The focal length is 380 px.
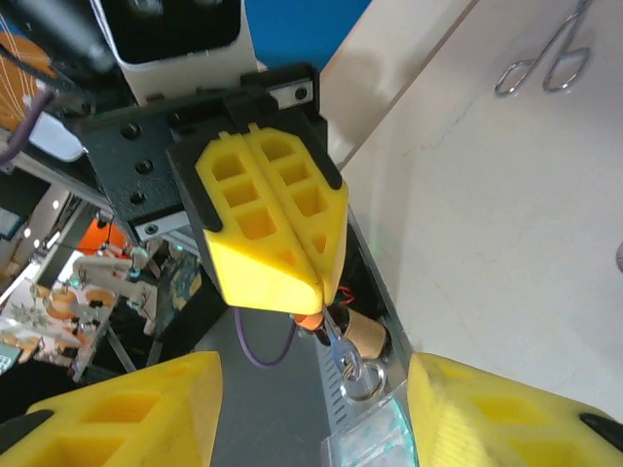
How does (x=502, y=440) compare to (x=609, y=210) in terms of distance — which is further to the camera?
(x=609, y=210)

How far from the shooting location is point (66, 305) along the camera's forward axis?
3.97 m

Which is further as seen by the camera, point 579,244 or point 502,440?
point 579,244

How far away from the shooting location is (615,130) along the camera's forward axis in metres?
0.30

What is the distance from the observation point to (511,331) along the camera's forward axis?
0.959 feet

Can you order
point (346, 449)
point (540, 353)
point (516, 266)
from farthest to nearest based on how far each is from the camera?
1. point (346, 449)
2. point (516, 266)
3. point (540, 353)

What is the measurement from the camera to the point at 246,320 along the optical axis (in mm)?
728

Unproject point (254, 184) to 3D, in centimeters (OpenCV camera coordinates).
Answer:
(-1.8, -1.6, 12.4)

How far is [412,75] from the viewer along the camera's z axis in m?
0.70

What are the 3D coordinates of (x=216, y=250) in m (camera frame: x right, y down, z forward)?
(-0.028, 0.005, 0.116)

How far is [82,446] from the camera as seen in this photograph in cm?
6.0

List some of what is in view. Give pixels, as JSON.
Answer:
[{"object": "silvery metal key", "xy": [343, 352]}]

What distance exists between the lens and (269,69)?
0.17m

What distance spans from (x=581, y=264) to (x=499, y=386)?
0.839ft

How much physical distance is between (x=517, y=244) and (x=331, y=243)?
26.8 centimetres

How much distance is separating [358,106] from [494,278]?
48.8 centimetres

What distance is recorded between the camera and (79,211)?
3.051 feet
